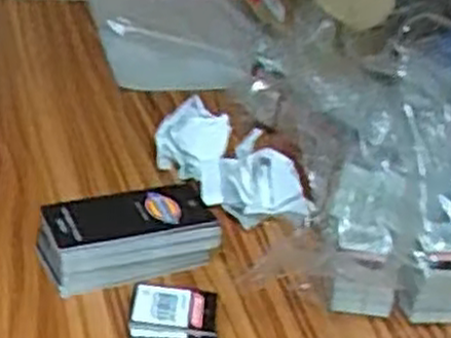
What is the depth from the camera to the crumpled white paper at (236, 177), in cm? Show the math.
Edges: (166, 116), (305, 219)
Real size across the line of sight ≈ 13.1 cm
Apparent size = sqrt((305 - 166)^2 + (219 - 116)^2) = 173 px
Focal length ≈ 820 px
Distance from the camera = focal length * real size / apparent size = 820 * 13.1 / 173 = 62.1 cm
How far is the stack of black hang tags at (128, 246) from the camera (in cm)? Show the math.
Edges: (38, 254), (215, 217)
Real size across the line of sight ≈ 12.1 cm
Apparent size = sqrt((215 - 38)^2 + (254 - 217)^2) = 181 px
Distance from the camera = focal length * real size / apparent size = 820 * 12.1 / 181 = 54.8 cm
